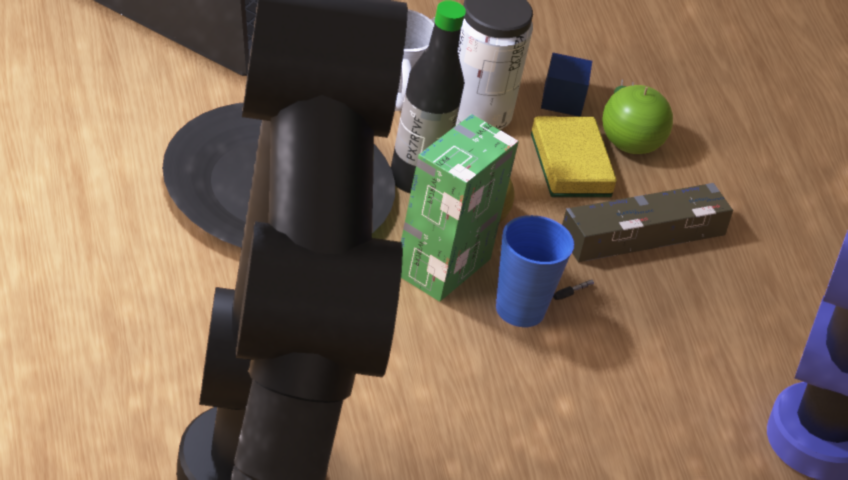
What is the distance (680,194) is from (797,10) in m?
0.46

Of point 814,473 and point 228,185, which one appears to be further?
point 228,185

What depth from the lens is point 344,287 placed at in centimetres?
201.6

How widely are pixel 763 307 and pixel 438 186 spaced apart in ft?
1.32

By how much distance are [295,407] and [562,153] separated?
0.91 meters

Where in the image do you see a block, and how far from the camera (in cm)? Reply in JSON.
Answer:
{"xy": [566, 84], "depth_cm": 295.4}

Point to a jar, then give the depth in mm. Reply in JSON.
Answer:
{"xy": [493, 58], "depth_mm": 2852}

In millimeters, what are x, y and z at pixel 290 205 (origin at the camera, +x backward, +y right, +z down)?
(-2037, -104, -27)

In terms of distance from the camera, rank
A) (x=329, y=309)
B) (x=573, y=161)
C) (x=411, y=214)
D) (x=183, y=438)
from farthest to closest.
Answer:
1. (x=573, y=161)
2. (x=411, y=214)
3. (x=183, y=438)
4. (x=329, y=309)

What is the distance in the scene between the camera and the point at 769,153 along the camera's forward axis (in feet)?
9.80

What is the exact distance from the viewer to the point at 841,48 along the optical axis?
10.373 feet

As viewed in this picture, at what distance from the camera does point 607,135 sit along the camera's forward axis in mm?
2930

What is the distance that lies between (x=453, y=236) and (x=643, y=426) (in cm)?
27.1

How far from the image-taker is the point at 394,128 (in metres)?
2.91

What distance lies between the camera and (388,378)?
8.596ft

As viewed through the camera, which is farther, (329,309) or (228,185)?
(228,185)

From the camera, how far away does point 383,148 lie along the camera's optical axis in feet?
9.46

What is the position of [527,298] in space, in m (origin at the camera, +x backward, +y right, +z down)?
(-2.673, 0.106, 0.060)

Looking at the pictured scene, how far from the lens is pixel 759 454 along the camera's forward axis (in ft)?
8.61
